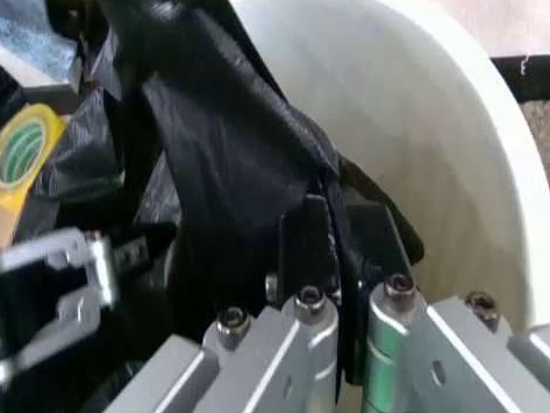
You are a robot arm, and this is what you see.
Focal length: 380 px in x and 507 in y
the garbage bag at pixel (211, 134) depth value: 132 mm
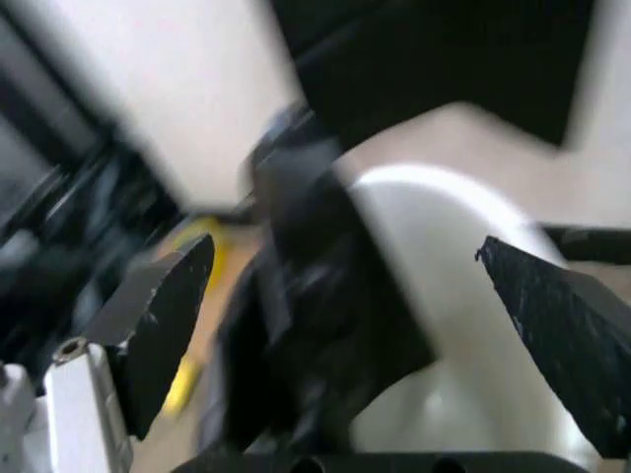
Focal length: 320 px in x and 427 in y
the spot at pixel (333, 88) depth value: 375 mm
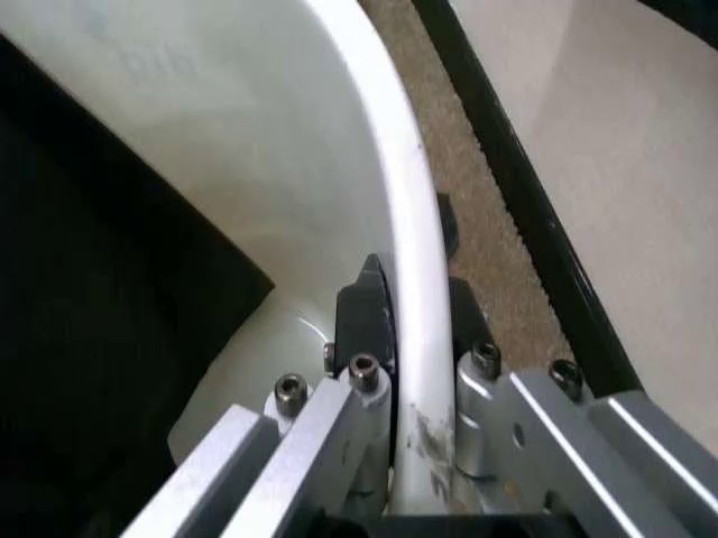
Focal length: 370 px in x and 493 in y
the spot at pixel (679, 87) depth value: 186 mm
